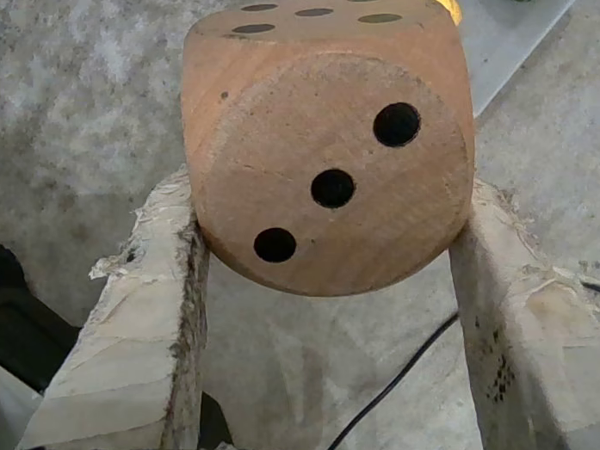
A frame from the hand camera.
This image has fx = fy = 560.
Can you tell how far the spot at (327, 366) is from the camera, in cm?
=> 58.2 centimeters.
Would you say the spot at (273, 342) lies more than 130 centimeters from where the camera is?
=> No.
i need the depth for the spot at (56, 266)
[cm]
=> 56.9 centimeters.
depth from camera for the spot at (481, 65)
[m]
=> 0.520 meters.
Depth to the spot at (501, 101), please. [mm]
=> 527 millimeters.
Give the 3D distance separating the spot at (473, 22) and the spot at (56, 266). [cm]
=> 47.5 centimeters.
